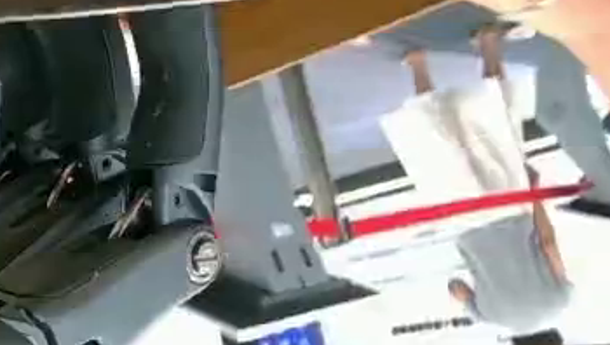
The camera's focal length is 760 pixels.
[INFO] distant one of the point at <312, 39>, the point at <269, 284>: The point at <269, 284>.
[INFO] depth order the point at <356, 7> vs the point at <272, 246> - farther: The point at <272, 246>.
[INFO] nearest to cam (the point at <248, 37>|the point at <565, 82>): The point at <248, 37>.
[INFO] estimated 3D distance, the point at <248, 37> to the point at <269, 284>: 4.3 ft.
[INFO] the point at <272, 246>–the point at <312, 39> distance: 4.3 ft.
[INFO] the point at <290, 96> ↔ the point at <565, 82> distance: 5.6 ft.
